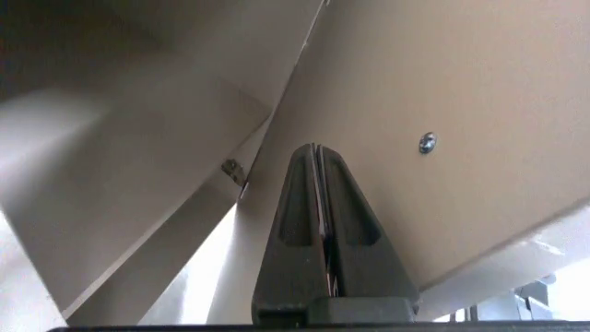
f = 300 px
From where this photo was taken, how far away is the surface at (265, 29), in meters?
I'd say 0.451 meters.
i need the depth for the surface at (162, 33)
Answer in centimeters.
Maybe 49.0 centimeters.
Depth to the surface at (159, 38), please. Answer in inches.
I'd say 19.5 inches.
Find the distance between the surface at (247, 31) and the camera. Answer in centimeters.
Its depth is about 45.9 centimeters.
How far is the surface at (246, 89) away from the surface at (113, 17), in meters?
My estimate is 0.235 meters.
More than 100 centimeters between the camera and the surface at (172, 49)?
no
